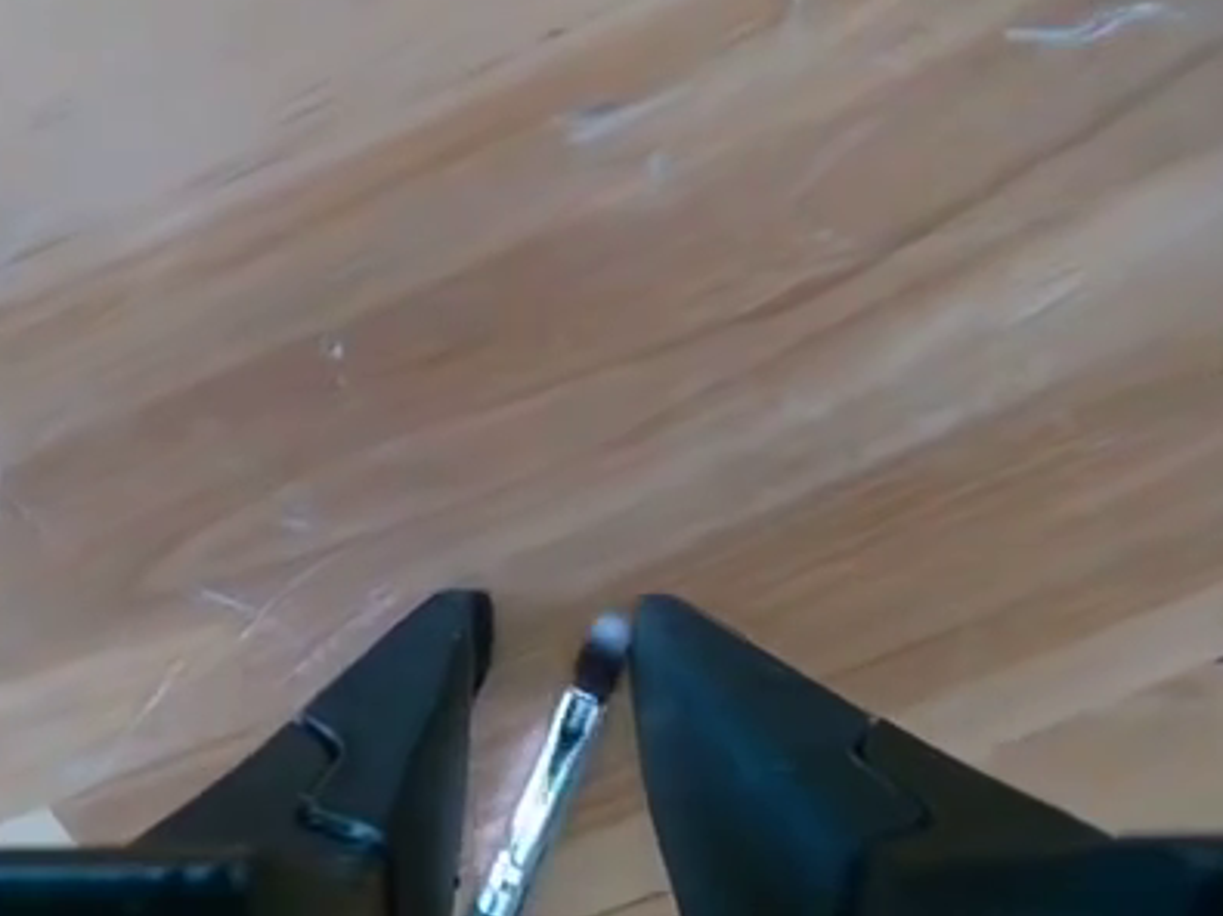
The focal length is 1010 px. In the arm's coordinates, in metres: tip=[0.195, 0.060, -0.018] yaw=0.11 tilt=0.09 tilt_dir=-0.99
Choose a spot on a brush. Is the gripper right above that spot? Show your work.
Brush: pixel (549, 784)
Going straight down, the gripper lands at: (561, 609)
Gap right in the picture: about 0.000 m
Gap up in the picture: about -0.021 m
Picture right, in the arm's axes = (cos(yaw), sin(yaw)) = (cos(0.11), sin(0.11)) = (0.994, 0.110)
Picture up, in the arm's axes = (-sin(yaw), cos(yaw)) = (-0.110, 0.994)
Move = gap right * picture right + gap up * picture up = 0.000 * (0.994, 0.110) + (-0.021) * (-0.110, 0.994) = (0.002, -0.021) m
Target = tip + move = (0.195, 0.060) + (0.002, -0.021) = (0.197, 0.039) m
Length of the move = sqrt(0.002^2 + (-0.021)^2) = 0.021 m
Lined up (within 0.02 m)? 0.021 >= 0.02, so no
